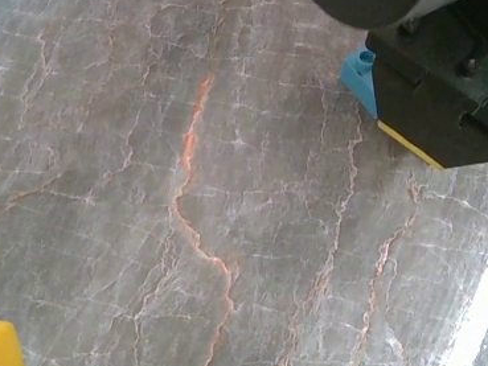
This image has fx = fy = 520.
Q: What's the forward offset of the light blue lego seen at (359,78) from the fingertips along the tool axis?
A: About 7.4 in, forward only.
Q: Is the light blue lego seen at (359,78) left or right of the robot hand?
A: For the light blue lego seen at (359,78), it's right.
